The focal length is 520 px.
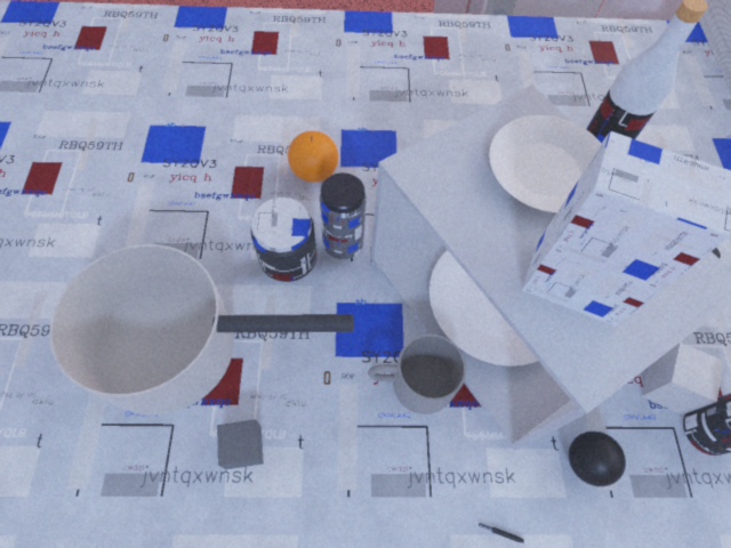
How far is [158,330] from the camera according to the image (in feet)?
2.443

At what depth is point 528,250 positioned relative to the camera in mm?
560

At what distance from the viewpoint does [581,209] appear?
40.4 centimetres

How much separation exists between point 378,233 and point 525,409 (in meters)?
0.314

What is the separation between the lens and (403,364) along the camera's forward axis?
2.409ft

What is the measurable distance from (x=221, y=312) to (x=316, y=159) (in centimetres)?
29.6

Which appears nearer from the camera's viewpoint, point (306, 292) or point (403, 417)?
point (403, 417)

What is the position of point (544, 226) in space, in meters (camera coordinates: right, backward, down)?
(0.197, -0.575, -0.052)

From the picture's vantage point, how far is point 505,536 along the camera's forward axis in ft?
2.093

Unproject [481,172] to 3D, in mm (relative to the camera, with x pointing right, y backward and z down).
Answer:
(135, -605, -117)

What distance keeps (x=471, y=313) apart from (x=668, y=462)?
32.1 cm

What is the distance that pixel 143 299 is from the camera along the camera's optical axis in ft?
2.511

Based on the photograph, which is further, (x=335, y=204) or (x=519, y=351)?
(x=519, y=351)

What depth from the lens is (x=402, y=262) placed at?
80.3 cm

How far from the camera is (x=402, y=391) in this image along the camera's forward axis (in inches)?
26.33

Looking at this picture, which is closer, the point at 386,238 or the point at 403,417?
the point at 403,417

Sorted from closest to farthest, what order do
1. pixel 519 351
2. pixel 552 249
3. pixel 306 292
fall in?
pixel 552 249, pixel 519 351, pixel 306 292

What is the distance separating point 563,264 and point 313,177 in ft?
1.545

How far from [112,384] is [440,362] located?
1.481 ft

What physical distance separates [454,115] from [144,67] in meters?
0.588

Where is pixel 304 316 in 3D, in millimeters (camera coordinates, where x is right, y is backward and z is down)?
(-73, -622, 51)

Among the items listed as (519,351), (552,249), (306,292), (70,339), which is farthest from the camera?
(306,292)

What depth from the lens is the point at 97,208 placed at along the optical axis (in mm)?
839
